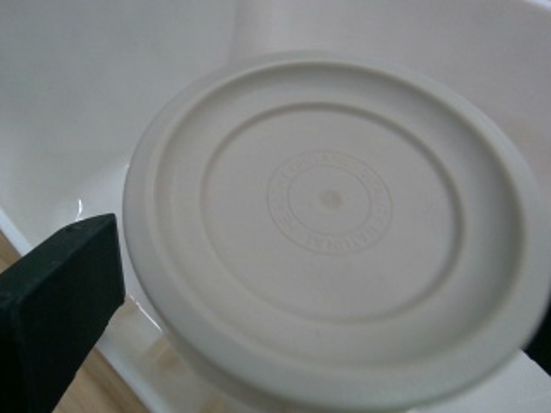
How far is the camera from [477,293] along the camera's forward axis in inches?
2.53

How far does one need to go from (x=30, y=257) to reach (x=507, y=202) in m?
0.091

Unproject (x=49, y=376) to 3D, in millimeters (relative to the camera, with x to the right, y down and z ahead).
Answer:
(-39, 29, 62)

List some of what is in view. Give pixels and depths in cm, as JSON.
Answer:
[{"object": "white plastic tub", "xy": [55, 85], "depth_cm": 13.2}, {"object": "round cream-white disc", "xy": [331, 207], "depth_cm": 7.6}]

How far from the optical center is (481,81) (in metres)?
0.131

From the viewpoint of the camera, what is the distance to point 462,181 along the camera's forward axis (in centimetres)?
7.8

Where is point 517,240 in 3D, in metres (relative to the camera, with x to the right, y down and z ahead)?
(0.043, 0.006, 0.067)

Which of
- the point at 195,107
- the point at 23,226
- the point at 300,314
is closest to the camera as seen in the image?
the point at 300,314

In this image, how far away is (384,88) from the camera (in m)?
0.092

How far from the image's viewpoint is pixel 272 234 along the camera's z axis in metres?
0.072

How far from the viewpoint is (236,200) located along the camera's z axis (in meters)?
0.075

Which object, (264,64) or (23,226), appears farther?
(23,226)

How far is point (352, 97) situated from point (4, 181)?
0.117m

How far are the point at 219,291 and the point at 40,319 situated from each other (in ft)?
0.097

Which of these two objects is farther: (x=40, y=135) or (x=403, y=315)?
(x=40, y=135)

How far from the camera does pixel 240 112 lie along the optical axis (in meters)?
0.086

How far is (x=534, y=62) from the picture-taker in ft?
0.390

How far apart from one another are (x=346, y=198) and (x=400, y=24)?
0.096 m
